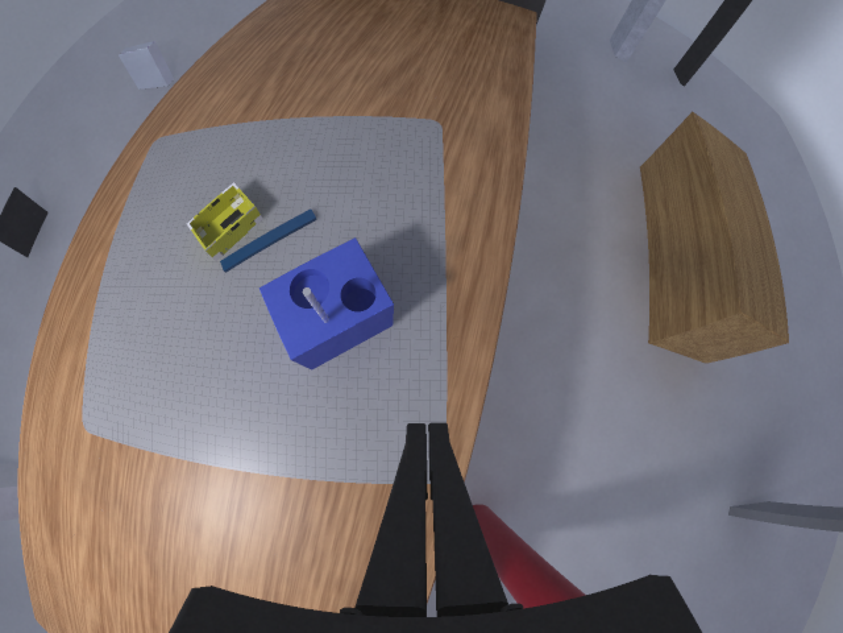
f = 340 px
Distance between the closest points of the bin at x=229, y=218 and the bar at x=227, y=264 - 0.7 centimetres
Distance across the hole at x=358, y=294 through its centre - 2.7 centimetres
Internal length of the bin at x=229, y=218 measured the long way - 6.4 centimetres
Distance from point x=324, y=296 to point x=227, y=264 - 14.2 centimetres
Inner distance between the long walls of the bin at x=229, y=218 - 4.5 centimetres
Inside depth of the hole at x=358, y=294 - 2.5 centimetres
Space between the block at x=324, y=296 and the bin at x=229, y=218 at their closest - 10.1 centimetres
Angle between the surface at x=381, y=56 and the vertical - 90°
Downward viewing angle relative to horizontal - 74°
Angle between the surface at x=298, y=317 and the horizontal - 0°
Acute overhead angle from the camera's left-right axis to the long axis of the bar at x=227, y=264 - 32°
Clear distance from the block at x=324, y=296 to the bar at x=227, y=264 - 7.4 centimetres
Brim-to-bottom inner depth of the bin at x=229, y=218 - 2.4 centimetres
